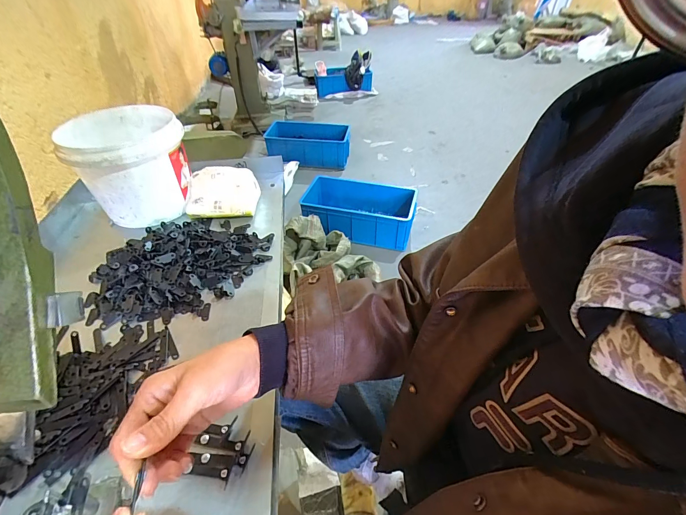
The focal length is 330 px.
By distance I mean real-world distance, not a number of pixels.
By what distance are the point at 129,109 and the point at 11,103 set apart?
134.4cm

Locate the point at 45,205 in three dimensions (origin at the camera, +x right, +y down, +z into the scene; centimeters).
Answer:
(-137.0, -23.7, 150.2)

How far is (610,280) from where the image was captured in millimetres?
134

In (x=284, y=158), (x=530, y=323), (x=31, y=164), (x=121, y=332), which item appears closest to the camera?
(x=530, y=323)

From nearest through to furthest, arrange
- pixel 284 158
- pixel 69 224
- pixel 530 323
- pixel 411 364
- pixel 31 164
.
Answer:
pixel 530 323 → pixel 411 364 → pixel 69 224 → pixel 31 164 → pixel 284 158

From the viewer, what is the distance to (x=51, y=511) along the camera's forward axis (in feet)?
0.956

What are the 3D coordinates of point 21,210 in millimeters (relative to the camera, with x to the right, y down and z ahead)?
(-187, -27, 190)

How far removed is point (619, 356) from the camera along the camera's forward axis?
130 mm

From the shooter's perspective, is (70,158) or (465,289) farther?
(70,158)

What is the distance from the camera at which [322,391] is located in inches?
11.84

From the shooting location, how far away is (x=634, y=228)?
0.139 m

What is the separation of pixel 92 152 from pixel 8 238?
1.247ft

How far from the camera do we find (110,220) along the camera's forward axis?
0.599m

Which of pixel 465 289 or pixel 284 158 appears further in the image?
pixel 284 158

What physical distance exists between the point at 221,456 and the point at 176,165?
474 mm

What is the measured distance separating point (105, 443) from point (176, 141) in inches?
17.95

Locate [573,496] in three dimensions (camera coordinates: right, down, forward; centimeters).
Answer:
(11.9, 12.3, 16.9)

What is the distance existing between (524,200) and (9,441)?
0.366 metres

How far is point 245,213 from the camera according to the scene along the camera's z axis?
600mm

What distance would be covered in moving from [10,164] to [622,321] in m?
0.318

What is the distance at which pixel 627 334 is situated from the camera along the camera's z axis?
0.425ft

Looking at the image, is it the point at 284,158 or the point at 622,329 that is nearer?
the point at 622,329

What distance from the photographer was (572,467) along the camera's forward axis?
6.42 inches
